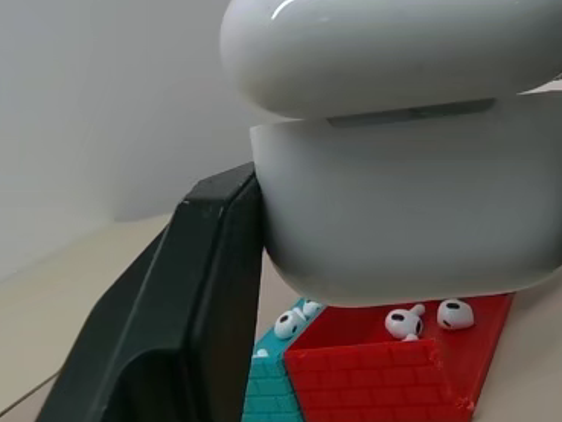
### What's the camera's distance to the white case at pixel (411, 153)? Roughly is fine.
8 cm

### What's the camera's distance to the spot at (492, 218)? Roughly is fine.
8 cm

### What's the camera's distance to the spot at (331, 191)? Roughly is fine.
9 cm

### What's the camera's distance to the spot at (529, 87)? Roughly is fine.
8 cm

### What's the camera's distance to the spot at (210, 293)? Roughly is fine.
7 cm

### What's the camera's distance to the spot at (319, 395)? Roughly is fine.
25 cm

